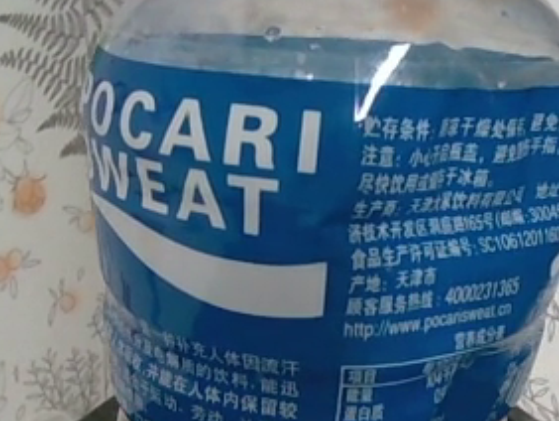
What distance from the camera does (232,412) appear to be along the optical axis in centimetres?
8.4

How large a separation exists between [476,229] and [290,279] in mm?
20

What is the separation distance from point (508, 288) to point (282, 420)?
2.9 centimetres

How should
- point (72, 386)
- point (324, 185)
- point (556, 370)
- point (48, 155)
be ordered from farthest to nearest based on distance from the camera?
point (48, 155), point (72, 386), point (556, 370), point (324, 185)

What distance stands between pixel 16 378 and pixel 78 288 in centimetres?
5.3

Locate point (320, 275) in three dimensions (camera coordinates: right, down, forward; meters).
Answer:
(0.004, 0.006, 0.076)

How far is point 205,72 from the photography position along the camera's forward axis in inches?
3.02

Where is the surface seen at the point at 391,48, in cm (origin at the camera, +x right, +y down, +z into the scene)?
(1.1, -1.5, 7.7)

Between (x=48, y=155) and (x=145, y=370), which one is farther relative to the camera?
(x=48, y=155)

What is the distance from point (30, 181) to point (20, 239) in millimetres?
29

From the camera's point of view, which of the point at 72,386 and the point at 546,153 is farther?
the point at 72,386

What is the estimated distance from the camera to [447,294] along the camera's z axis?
8.0 cm

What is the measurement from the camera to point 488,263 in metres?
0.082

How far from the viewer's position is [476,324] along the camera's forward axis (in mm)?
84

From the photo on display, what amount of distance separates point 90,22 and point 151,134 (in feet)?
1.116

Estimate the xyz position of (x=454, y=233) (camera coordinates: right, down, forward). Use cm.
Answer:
(1.8, 0.2, 7.8)

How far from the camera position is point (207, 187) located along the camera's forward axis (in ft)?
0.255

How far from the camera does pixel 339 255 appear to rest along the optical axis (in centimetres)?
7.6

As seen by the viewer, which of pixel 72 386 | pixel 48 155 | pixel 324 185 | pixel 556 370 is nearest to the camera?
pixel 324 185

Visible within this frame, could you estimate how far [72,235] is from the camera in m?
0.378

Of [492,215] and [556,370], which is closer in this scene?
[492,215]

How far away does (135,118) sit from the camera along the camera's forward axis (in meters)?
0.082

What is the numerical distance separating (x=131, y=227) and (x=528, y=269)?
0.044 metres
